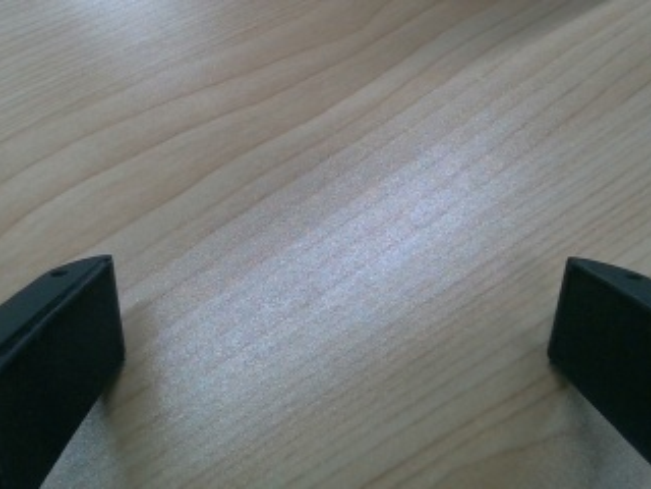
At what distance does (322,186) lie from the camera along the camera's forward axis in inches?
4.60

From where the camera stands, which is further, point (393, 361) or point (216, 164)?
point (216, 164)

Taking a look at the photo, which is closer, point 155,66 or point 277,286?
point 277,286

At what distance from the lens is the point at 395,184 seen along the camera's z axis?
0.389 ft

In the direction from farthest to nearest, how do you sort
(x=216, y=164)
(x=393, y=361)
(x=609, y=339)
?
(x=216, y=164) > (x=393, y=361) > (x=609, y=339)

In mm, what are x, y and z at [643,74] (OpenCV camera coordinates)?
(97, -52, 140)

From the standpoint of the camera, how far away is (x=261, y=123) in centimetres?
12.5

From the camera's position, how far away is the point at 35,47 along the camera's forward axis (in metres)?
0.13

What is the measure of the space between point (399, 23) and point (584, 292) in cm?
10.6

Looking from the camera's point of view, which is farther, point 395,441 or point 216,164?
point 216,164

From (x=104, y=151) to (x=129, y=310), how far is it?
0.05 m

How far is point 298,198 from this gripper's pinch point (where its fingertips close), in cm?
2.2

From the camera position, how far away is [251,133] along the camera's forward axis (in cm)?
12.3

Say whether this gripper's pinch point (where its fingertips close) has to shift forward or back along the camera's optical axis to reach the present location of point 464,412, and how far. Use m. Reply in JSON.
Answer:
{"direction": "back", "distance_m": 0.019}

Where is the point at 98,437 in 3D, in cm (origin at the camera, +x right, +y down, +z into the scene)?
(-4.7, 4.0, 8.8)

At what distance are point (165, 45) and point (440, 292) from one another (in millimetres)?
112

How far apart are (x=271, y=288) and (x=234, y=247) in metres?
0.01

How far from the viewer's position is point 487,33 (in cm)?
14.6

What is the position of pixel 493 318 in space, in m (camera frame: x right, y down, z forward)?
(0.038, 0.017, 0.104)

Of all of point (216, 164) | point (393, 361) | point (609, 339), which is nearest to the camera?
point (609, 339)

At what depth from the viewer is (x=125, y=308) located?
0.10 metres

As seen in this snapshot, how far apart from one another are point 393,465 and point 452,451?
1.2 cm

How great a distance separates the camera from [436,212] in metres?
0.12

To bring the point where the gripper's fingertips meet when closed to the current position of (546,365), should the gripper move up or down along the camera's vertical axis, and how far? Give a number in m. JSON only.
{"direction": "down", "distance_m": 0.019}

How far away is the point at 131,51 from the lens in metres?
0.14

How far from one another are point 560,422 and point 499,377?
0.047ft

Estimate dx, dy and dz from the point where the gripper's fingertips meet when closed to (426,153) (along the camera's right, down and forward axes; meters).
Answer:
(0.025, -0.032, 0.009)
